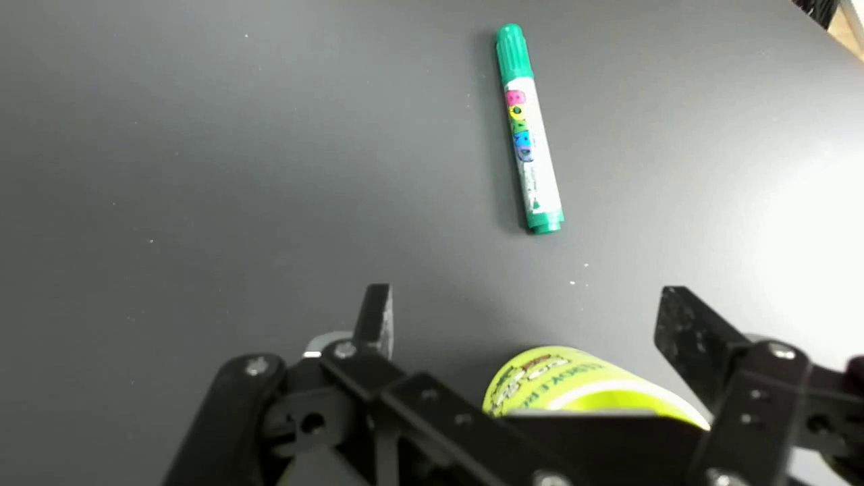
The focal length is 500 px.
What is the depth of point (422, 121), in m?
0.289
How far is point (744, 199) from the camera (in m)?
0.290
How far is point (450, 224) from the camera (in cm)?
28.6
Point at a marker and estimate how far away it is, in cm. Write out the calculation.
Pixel: (530, 148)
Edge pixels: (510, 132), (544, 125)
Size in pixels = √((544 − 510)² + (132 − 125)²) = 35 px
Real size ≈ 1.9 cm
Depth = focal length × real size ÷ size in pixels = 500 × 1.9 ÷ 35 = 27.1 cm
